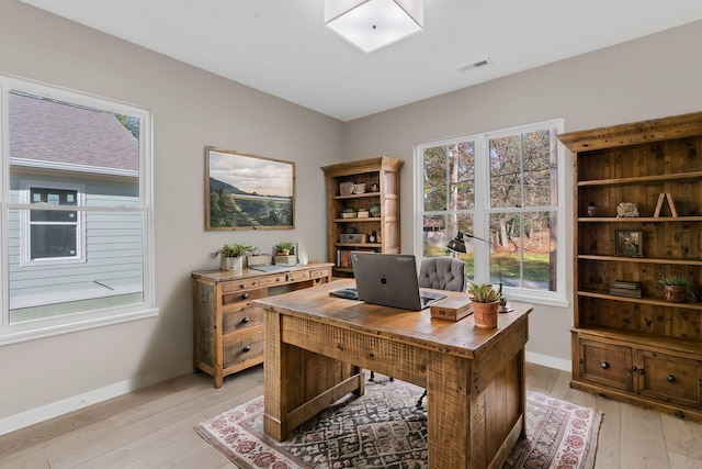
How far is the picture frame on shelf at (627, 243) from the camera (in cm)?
273.0
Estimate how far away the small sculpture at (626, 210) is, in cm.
266.2
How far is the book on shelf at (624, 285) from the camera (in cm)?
272.7
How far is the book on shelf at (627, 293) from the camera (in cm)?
270.0
